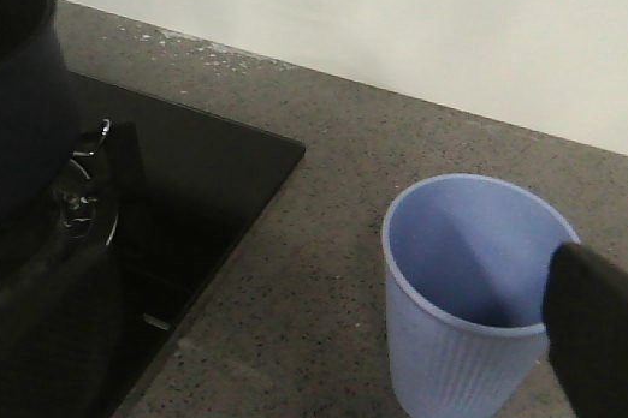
If the gripper were to line up with the pot seen at <16, 112>, would it shift left or right?

left

What is the current distance between the fingertips and the pale blue ribbed cup seen at <471, 240>, in inches?

around 7.3 inches

